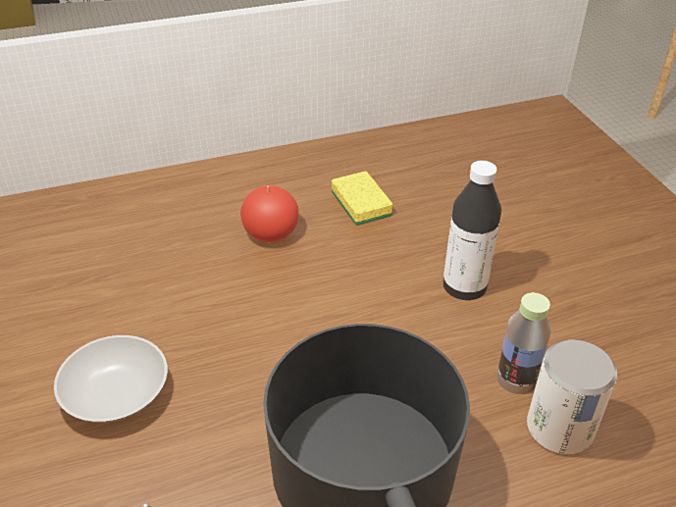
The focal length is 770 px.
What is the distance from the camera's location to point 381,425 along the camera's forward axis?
2.804 feet

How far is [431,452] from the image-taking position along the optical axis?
828 millimetres

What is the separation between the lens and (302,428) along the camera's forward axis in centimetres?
85.1

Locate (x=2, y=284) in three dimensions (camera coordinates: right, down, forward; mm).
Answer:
(-449, 42, 1025)

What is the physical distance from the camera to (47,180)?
118.2cm

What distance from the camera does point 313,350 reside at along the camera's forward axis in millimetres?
818

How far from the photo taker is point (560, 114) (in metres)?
1.369

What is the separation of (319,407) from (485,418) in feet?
0.618

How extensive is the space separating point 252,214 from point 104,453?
0.374 metres

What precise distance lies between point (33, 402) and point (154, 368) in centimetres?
14.0

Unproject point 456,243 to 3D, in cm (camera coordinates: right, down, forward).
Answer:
(14.9, -1.2, 96.0)

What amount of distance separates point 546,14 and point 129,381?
909 millimetres

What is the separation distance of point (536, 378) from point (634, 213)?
0.404 m

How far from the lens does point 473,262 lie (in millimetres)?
966

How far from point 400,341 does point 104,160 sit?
2.025 feet

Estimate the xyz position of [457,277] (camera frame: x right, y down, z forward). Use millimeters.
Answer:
(155, 30, 989)

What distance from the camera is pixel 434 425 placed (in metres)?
0.852

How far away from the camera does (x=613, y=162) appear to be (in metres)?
1.256
